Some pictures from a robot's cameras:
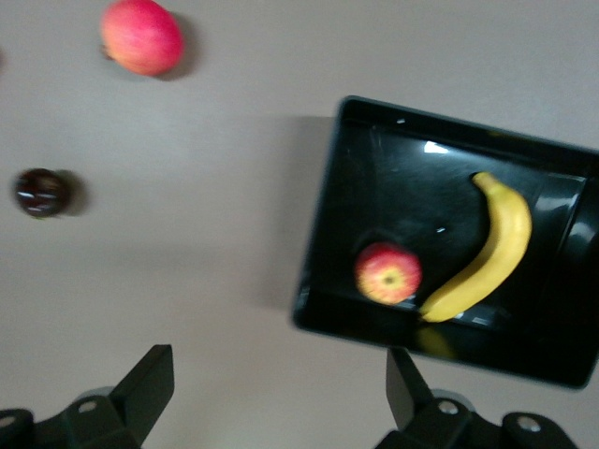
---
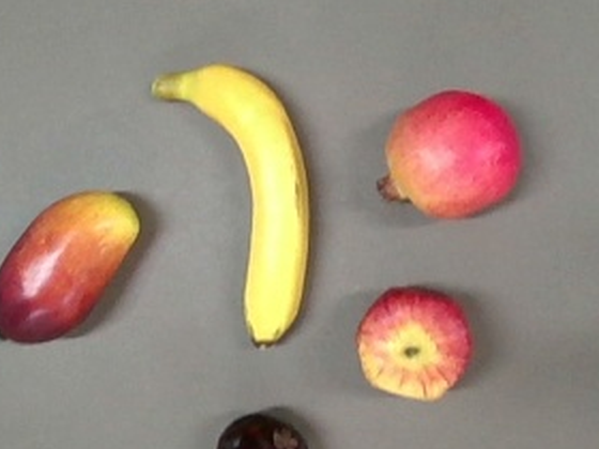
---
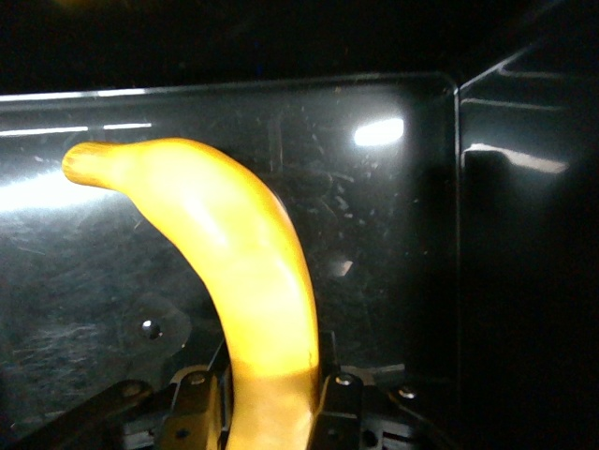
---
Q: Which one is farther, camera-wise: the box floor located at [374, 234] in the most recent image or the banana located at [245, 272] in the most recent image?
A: box floor
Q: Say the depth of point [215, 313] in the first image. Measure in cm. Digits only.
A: 49.9
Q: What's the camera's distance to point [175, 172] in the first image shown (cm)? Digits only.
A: 45.9
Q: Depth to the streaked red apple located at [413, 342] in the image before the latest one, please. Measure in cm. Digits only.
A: 48.1
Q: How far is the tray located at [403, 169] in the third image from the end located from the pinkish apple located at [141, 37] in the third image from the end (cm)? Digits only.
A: 32.2
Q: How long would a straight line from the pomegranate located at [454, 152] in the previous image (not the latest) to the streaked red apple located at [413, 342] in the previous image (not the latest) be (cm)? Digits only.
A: 11.2
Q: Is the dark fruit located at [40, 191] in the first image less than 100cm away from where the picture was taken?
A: yes
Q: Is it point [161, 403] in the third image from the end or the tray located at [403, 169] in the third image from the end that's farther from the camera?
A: tray located at [403, 169] in the third image from the end
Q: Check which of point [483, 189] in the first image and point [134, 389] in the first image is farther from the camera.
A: point [483, 189] in the first image
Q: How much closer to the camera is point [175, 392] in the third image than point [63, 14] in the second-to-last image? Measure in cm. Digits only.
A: 46.2
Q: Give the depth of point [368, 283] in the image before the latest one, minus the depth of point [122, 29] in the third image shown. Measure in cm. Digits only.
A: 42.9
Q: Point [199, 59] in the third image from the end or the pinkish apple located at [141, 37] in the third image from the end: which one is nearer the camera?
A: pinkish apple located at [141, 37] in the third image from the end
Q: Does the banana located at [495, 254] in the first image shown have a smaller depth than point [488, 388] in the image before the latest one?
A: yes
